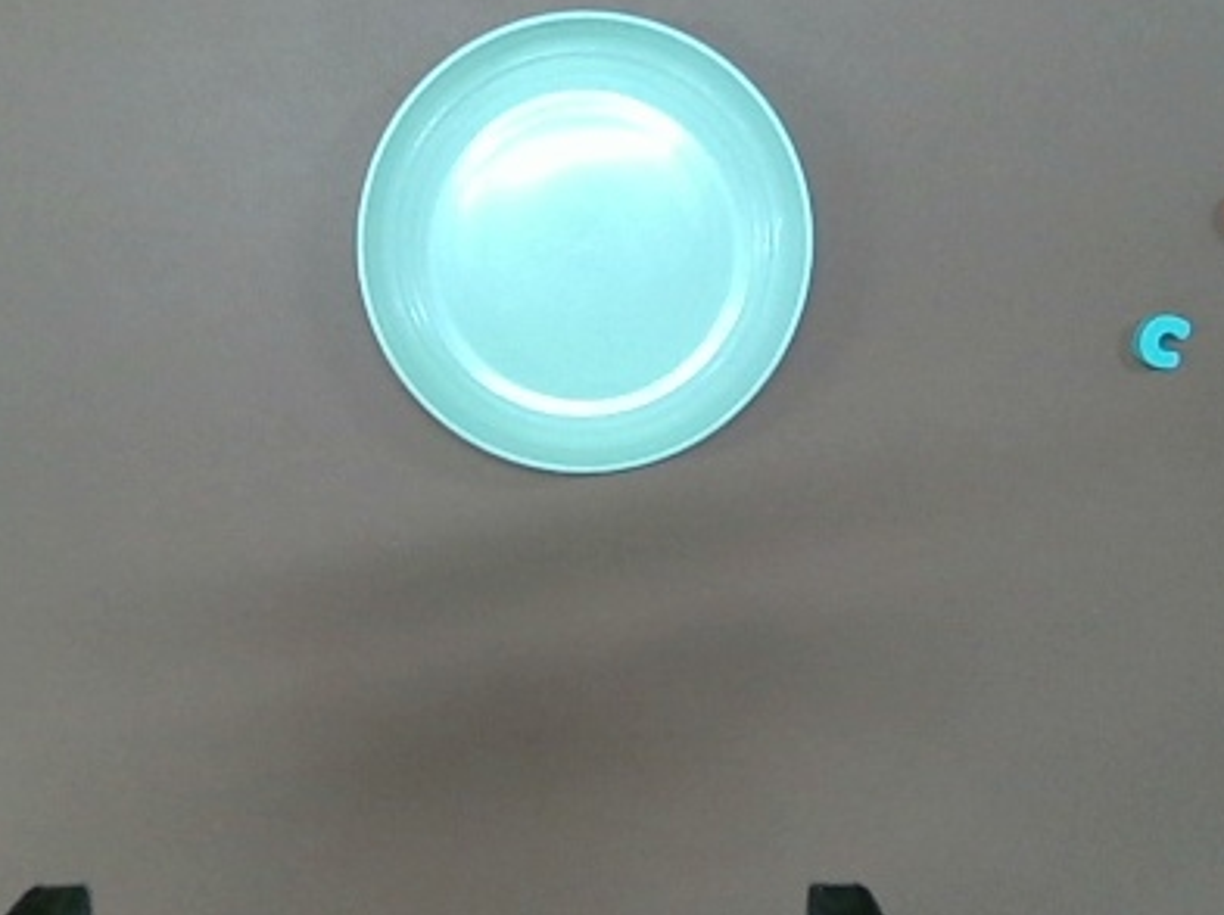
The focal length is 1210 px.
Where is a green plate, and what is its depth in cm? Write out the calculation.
Location: (587, 206)
Edge pixels: (585, 14), (585, 471)
Apparent size = 471 - 14 = 457 px
True size ≈ 19.7 cm
Distance = focal length * true size / apparent size = 1210 * 19.7 / 457 = 52.2 cm
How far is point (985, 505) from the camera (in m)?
0.57
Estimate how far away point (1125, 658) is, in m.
0.58
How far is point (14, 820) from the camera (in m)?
0.58
